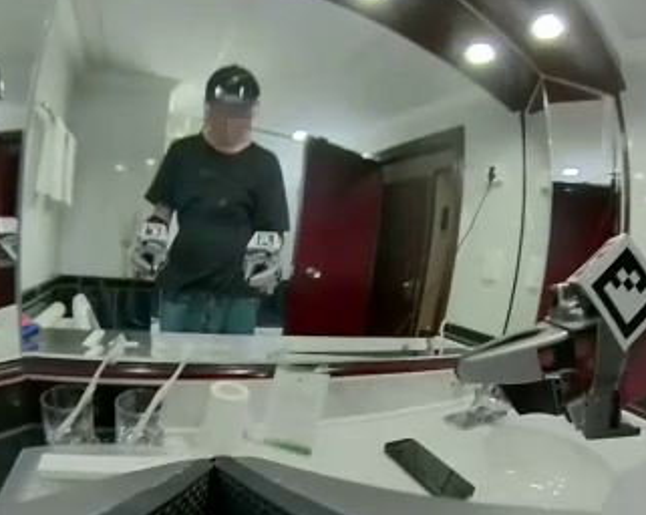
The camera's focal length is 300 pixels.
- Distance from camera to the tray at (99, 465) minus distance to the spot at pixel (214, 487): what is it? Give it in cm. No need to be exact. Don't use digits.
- Fifteen centimetres.
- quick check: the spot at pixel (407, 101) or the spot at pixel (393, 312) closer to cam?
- The spot at pixel (407, 101).
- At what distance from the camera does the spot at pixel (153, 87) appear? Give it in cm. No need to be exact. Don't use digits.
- One hundred fifty-seven centimetres.
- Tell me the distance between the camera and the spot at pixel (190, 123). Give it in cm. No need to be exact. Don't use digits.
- One hundred seventy-three centimetres.
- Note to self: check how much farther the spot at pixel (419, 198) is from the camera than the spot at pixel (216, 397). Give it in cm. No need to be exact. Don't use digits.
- One hundred sixty-six centimetres.
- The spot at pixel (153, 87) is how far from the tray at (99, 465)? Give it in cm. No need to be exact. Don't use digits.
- Two hundred one centimetres.
